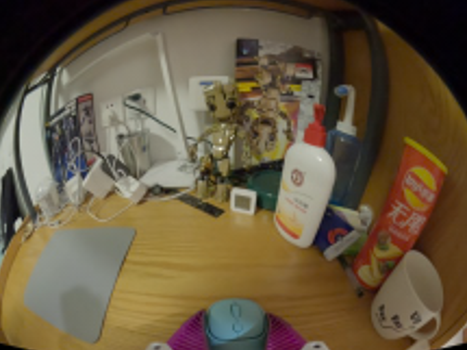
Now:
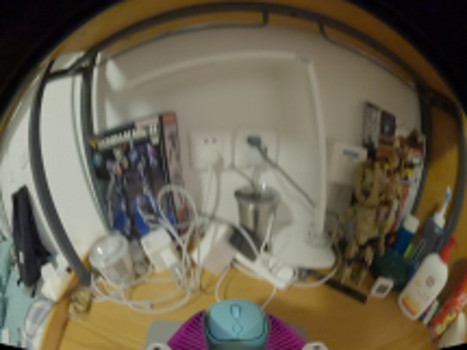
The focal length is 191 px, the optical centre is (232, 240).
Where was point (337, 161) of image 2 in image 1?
[195, 93]
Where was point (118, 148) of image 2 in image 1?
[57, 124]
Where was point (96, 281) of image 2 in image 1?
[39, 217]
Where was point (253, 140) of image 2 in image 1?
[135, 97]
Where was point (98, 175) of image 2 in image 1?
[49, 144]
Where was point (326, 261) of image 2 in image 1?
[187, 181]
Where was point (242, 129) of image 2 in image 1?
[129, 92]
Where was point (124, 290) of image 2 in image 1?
[49, 216]
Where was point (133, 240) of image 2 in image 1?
[65, 186]
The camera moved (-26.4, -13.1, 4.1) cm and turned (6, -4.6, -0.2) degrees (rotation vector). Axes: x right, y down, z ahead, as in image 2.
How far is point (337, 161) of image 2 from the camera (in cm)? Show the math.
Same point in image 1: (195, 93)
Lens distortion: too large to triangulate
Depth by eye ≈ 31.3 cm
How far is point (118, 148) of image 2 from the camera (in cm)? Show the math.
Same point in image 1: (57, 124)
Lens distortion: too large to triangulate
Depth by eye ≈ 28.9 cm
